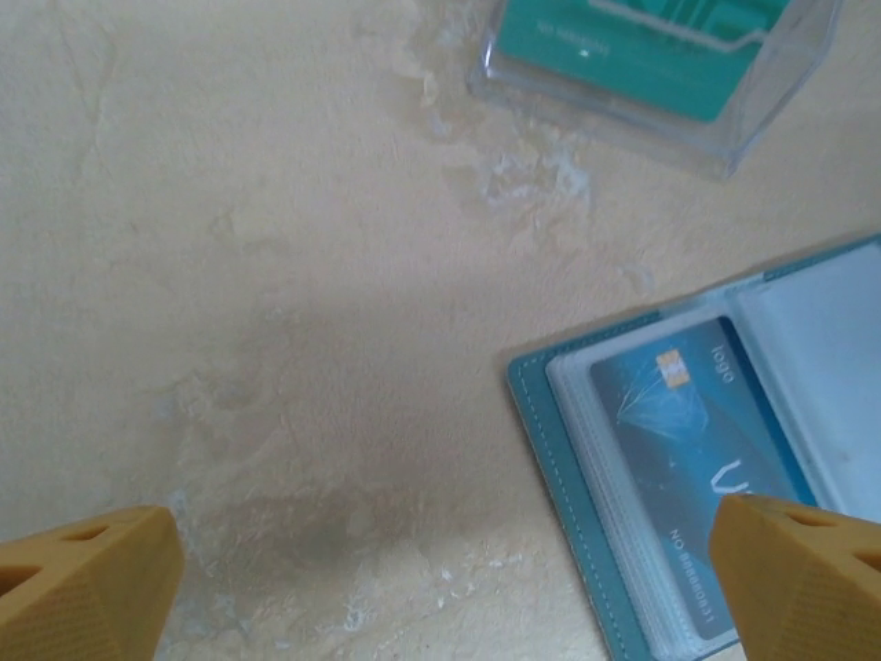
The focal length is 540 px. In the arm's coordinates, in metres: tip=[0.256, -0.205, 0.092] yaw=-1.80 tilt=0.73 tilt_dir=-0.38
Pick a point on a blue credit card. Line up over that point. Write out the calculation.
Blue credit card: pixel (695, 427)
Spot straight below the gripper: (407, 501)
Offset right in the picture ≈ 0.088 m
Offset up in the picture ≈ 0.023 m
Picture right, in the arm's axes = (cos(yaw), sin(yaw)) = (cos(-1.80), sin(-1.80)) = (-0.227, -0.974)
Picture up, in the arm's axes = (-sin(yaw), cos(yaw)) = (0.974, -0.227)
Move = offset right × picture right + offset up × picture up = 0.088 × (-0.227, -0.974) + 0.023 × (0.974, -0.227) = (0.002, -0.091) m
Target = tip + move = (0.256, -0.205) + (0.002, -0.091) = (0.258, -0.296) m
Length of the move = √(0.002² + (-0.091)²) = 0.091 m
Lined up before the move (within 0.02 m)? 0.091 ≥ 0.02, so no
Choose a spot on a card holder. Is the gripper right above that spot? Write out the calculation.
Card holder: pixel (757, 433)
Spot straight below the gripper: (407, 501)
Offset right in the picture ≈ 0.109 m
Offset up in the picture ≈ 0.020 m
Picture right, in the arm's axes = (cos(yaw), sin(yaw)) = (cos(-1.80), sin(-1.80)) = (-0.227, -0.974)
Picture up, in the arm's axes = (-sin(yaw), cos(yaw)) = (0.974, -0.227)
Move = offset right × picture right + offset up × picture up = 0.109 × (-0.227, -0.974) + 0.020 × (0.974, -0.227) = (-0.005, -0.111) m
Target = tip + move = (0.256, -0.205) + (-0.005, -0.111) = (0.251, -0.316) m
Length of the move = √((-0.005)² + (-0.111)²) = 0.111 m
Lined up (within 0.02 m)? 0.111 ≥ 0.02, so no
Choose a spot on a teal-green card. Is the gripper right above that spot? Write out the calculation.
Teal-green card: pixel (677, 55)
Spot straight below the gripper: (407, 501)
Offset right in the picture ≈ 0.090 m
Offset up in the picture ≈ 0.148 m
Picture right, in the arm's axes = (cos(yaw), sin(yaw)) = (cos(-1.80), sin(-1.80)) = (-0.227, -0.974)
Picture up, in the arm's axes = (-sin(yaw), cos(yaw)) = (0.974, -0.227)
Move = offset right × picture right + offset up × picture up = 0.090 × (-0.227, -0.974) + 0.148 × (0.974, -0.227) = (0.124, -0.121) m
Target = tip + move = (0.256, -0.205) + (0.124, -0.121) = (0.380, -0.326) m
Length of the move = √(0.124² + (-0.121)²) = 0.173 m
Lined up (within 0.02 m)? 0.173 ≥ 0.02, so no
